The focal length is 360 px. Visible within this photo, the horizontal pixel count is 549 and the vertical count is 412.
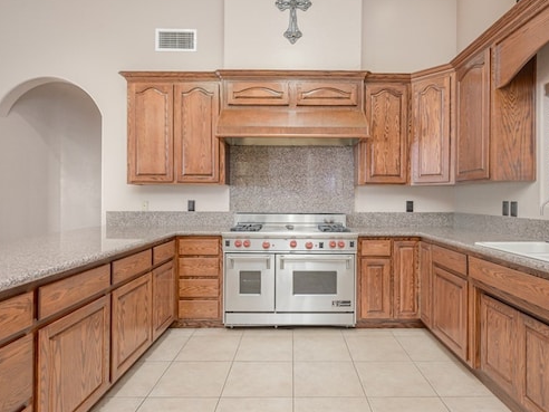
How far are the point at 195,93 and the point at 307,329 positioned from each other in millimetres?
2426

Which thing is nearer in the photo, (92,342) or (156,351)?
(92,342)

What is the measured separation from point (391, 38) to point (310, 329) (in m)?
3.10

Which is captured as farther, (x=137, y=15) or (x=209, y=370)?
(x=137, y=15)

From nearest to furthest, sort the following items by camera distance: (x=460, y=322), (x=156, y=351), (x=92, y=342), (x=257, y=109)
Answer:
(x=92, y=342) < (x=460, y=322) < (x=156, y=351) < (x=257, y=109)

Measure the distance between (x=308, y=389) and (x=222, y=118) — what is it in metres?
2.32

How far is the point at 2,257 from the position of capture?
182cm

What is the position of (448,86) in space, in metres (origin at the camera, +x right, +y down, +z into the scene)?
(1.55, -1.06, 3.14)

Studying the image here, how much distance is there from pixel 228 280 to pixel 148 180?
123cm

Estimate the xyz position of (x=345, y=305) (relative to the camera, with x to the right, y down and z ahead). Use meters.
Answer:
(0.64, 0.88, 3.22)

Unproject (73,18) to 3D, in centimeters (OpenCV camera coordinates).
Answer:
(-209, -195, 391)

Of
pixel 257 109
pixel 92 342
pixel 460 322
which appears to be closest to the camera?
pixel 92 342

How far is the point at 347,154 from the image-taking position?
3.77 metres

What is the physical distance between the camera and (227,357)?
2.75m

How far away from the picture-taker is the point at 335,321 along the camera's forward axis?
3.23 meters

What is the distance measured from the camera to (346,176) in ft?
12.4

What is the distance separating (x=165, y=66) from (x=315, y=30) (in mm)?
1592

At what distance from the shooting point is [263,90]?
3431 millimetres

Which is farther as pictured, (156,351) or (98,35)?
(98,35)

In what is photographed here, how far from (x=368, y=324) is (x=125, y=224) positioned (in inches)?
103

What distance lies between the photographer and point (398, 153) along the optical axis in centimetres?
345

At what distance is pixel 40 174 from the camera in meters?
4.85

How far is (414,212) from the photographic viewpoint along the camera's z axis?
380 cm
